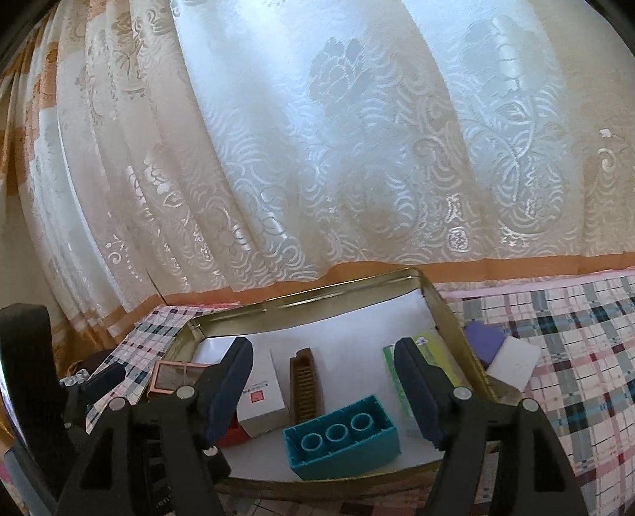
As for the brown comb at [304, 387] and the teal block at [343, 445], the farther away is the brown comb.
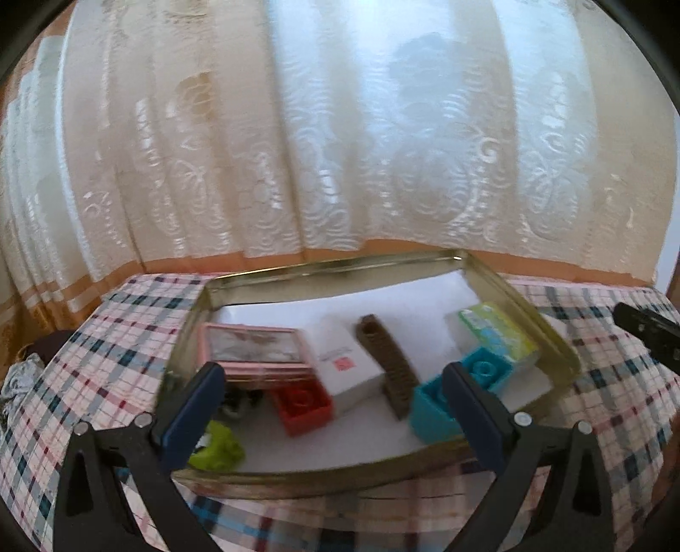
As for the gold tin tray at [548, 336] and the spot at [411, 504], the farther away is the gold tin tray at [548, 336].
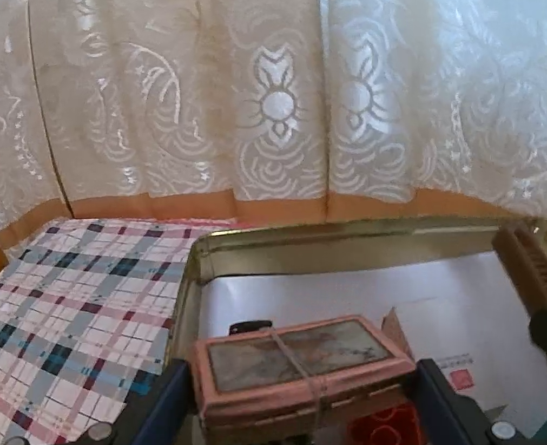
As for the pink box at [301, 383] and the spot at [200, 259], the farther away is the spot at [200, 259].
